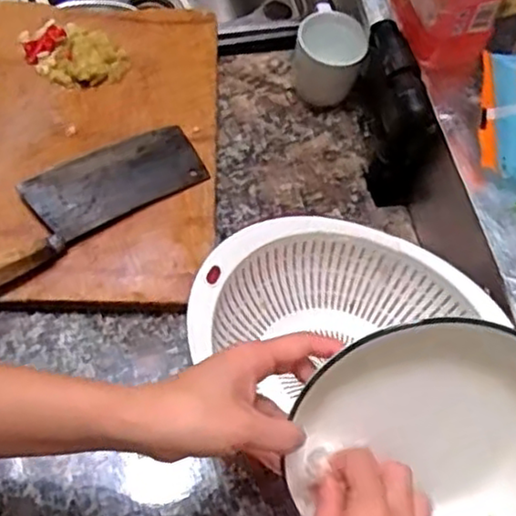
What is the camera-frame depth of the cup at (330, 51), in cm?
79.5
